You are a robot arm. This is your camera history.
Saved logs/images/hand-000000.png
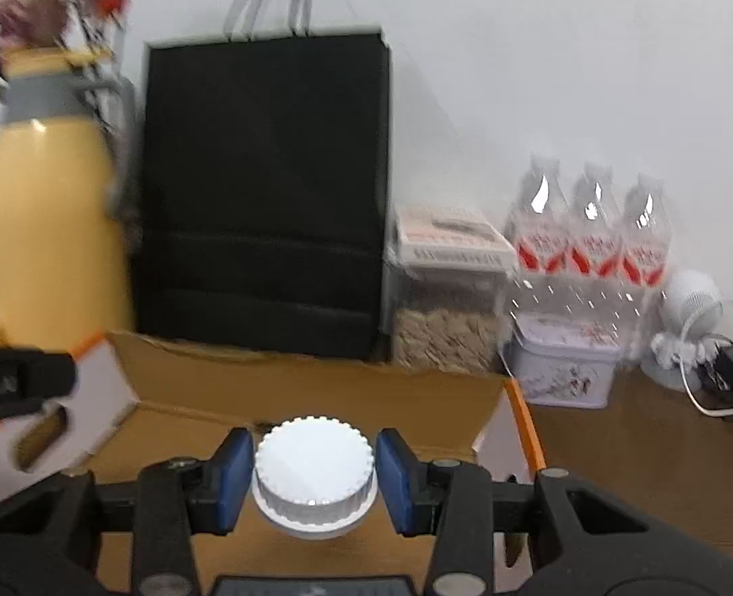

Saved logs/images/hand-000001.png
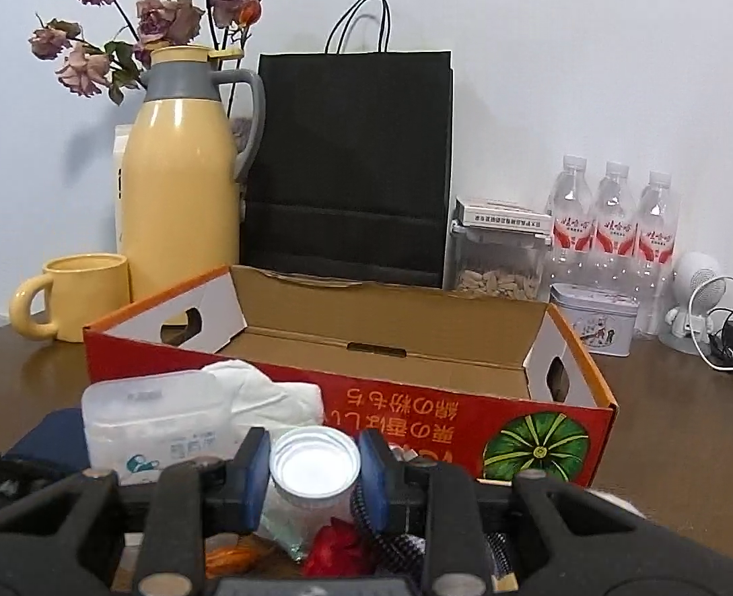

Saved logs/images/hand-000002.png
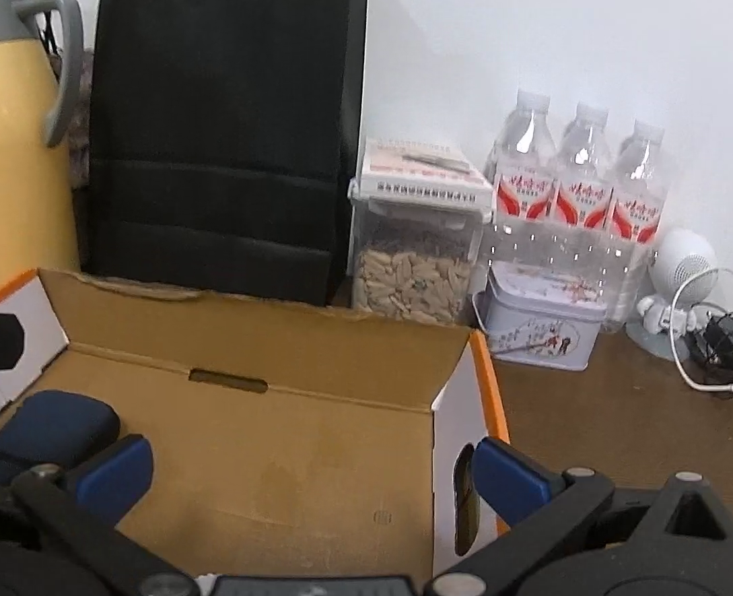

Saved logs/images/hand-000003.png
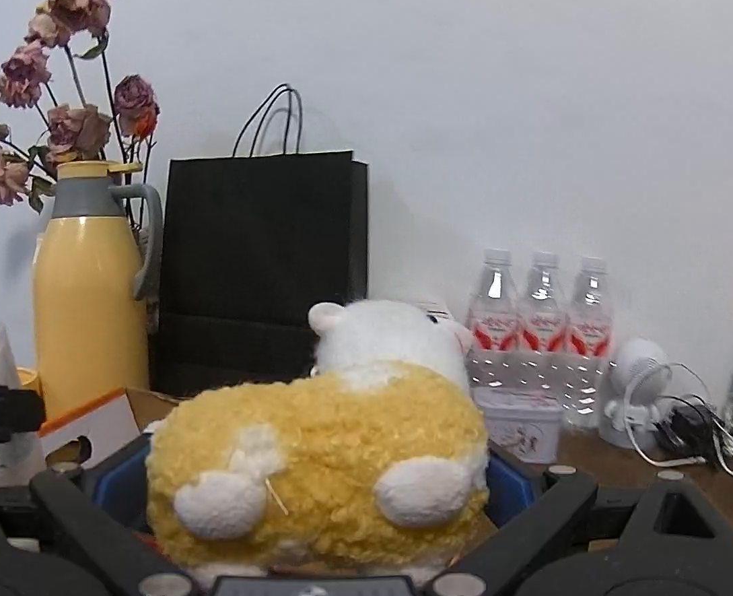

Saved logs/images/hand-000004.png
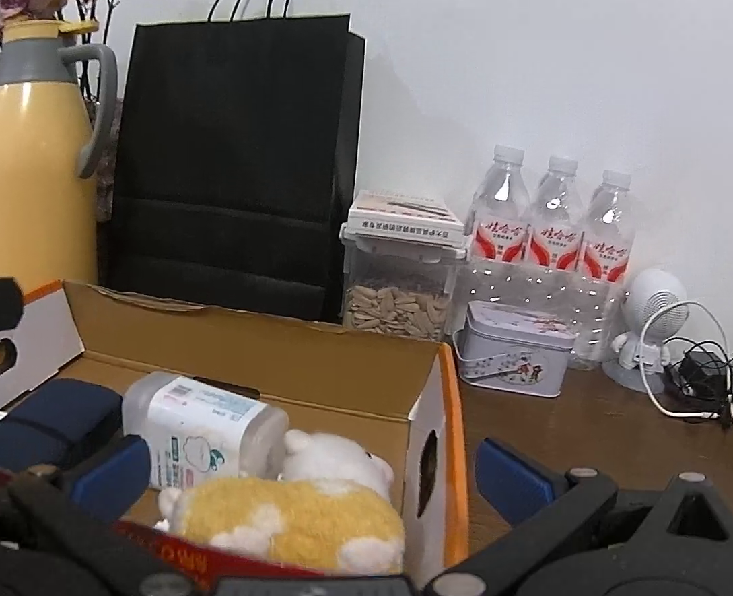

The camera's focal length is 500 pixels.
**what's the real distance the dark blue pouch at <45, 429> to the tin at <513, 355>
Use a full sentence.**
The straight-line distance between the dark blue pouch at <45, 429> and the tin at <513, 355> is 0.387 m.

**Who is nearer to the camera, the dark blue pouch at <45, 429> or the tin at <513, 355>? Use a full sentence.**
Of the dark blue pouch at <45, 429> and the tin at <513, 355>, the shallower in depth is the dark blue pouch.

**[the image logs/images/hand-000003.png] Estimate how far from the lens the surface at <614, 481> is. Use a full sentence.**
In camera coordinates, the surface at <614, 481> has a depth of 0.463 m.

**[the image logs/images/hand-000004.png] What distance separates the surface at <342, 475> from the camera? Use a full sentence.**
The picture puts the surface at <342, 475> at a depth of 0.229 m.

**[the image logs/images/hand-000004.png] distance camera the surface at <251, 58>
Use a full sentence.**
The camera sees the surface at <251, 58> at a depth of 0.445 m.

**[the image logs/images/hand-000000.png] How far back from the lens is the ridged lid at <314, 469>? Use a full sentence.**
The range from the camera to the ridged lid at <314, 469> is 0.126 m.

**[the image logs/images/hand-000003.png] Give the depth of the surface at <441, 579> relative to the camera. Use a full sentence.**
Along the camera's viewing axis, the surface at <441, 579> is 0.057 m out.

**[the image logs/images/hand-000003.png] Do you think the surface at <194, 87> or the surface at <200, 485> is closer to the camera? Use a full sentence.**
In the comparison between the surface at <194, 87> and the surface at <200, 485>, the closer to the camera is the surface at <200, 485>.

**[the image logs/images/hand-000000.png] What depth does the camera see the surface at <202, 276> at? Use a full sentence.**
The surface at <202, 276> is at a depth of 0.498 m.

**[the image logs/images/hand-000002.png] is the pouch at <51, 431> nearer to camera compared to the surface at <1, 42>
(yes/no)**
Yes.

